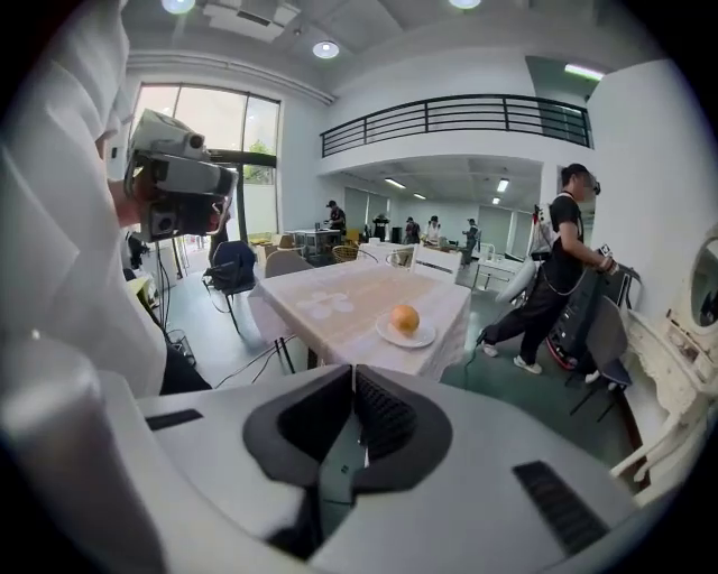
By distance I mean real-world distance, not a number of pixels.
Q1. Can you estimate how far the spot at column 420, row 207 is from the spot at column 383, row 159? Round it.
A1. About 3.1 metres

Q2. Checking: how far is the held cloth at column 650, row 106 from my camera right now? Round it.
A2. No held cloth visible

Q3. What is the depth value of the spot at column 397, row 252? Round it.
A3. About 2.2 metres

